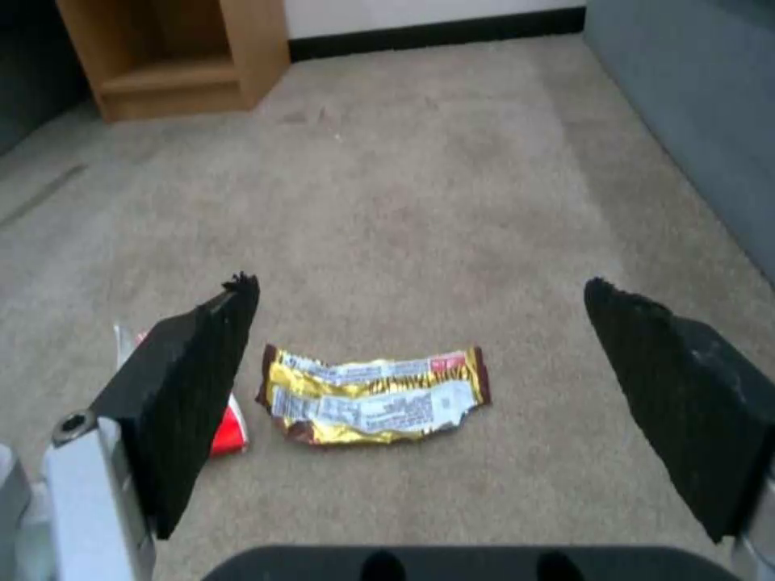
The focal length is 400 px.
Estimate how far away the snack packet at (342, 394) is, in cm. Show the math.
Actual size ≈ 20.5 cm
Endpoints: (258, 394), (490, 396)
Size in pixels = sqrt((490 - 258)^2 + (396 - 394)^2) = 232 px
Distance = focal length * actual size / size in pixels = 400 * 20.5 / 232 = 35.3 cm
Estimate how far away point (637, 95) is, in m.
0.70
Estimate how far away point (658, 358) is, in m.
0.09
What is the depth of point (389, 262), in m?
0.51
